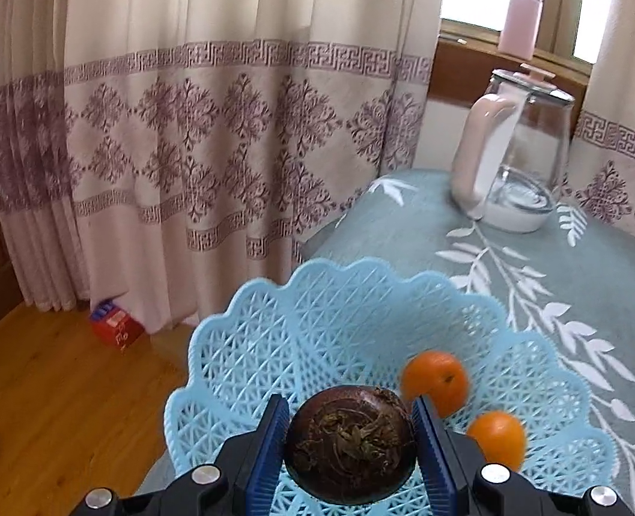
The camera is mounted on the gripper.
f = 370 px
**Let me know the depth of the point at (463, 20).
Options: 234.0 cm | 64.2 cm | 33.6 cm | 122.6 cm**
64.2 cm

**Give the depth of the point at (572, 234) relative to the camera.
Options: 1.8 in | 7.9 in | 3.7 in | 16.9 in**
16.9 in

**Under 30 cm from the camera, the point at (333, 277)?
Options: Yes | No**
Yes

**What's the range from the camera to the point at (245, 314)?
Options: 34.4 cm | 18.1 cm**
18.1 cm

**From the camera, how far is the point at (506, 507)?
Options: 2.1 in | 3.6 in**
2.1 in

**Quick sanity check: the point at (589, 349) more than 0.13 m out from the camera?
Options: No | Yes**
Yes

